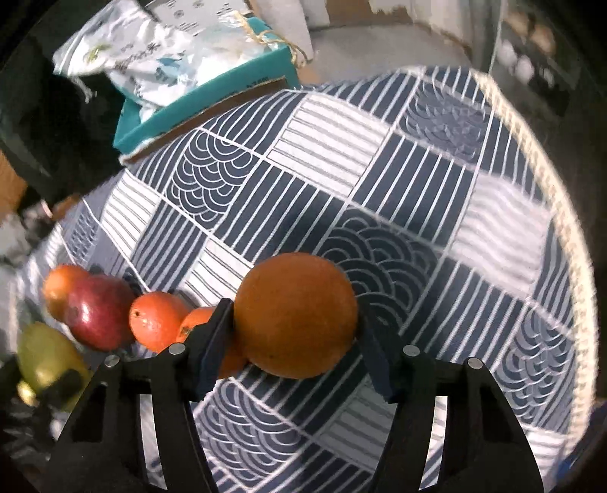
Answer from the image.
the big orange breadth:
2.2 inches.
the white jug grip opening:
Not in view.
